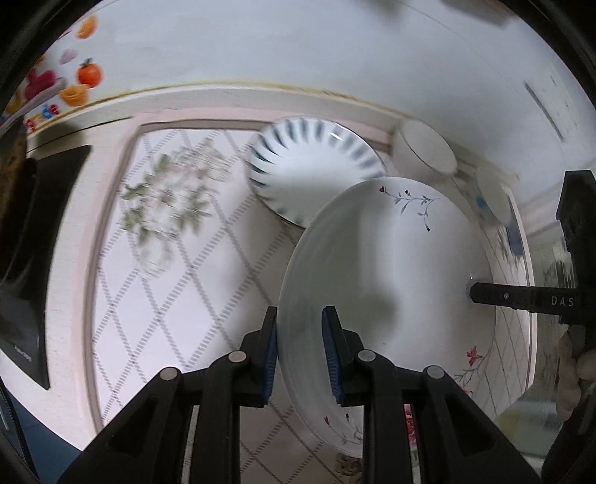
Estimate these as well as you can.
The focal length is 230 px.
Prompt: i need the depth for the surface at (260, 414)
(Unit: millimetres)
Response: Approx. 216 mm

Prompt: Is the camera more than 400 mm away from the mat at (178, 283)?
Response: No

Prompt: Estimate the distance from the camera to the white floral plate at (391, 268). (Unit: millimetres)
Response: Approx. 166 mm

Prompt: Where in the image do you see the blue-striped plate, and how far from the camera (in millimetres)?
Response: (313, 164), 321 mm

